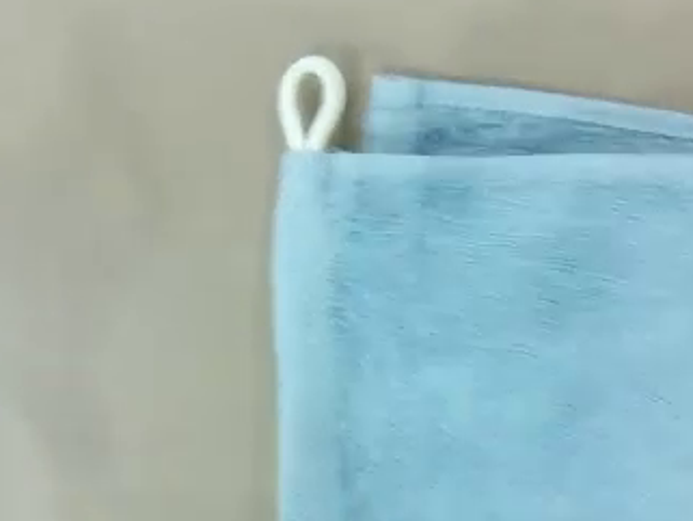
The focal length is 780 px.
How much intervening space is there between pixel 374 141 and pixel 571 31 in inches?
2.86

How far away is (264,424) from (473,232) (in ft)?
0.375

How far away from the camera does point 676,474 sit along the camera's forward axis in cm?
23.9

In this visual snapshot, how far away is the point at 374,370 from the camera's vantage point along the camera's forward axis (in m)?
0.268

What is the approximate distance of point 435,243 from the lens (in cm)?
25.3

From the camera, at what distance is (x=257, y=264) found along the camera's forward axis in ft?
0.928

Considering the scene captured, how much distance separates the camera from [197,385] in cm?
30.7

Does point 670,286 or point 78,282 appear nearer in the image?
point 670,286

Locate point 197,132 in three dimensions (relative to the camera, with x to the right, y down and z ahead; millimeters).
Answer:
(-54, -47, 280)

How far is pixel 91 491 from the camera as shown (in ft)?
1.142

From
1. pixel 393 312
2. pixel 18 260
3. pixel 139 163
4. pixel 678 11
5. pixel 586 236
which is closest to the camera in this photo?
pixel 678 11

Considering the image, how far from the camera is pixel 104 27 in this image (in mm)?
286

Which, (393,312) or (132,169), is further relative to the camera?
(132,169)

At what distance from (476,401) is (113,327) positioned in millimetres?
154

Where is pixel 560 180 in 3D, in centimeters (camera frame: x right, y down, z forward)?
(6.5, -2.5, 23.5)

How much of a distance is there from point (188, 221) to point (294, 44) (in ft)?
0.256

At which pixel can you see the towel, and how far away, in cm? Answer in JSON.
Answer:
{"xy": [564, 383], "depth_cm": 24.8}

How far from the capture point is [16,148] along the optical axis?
317mm
